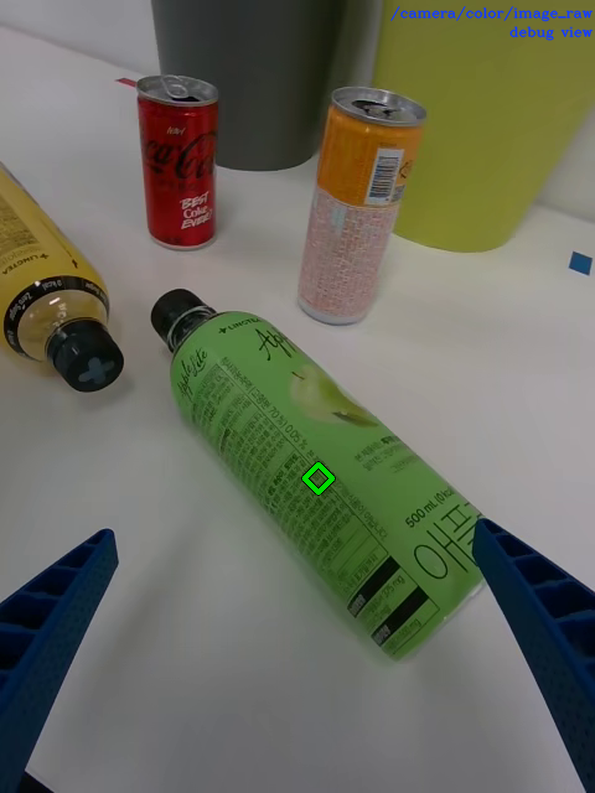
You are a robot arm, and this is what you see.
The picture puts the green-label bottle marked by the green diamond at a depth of 18 centimetres.
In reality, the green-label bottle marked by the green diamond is 6 centimetres wide.
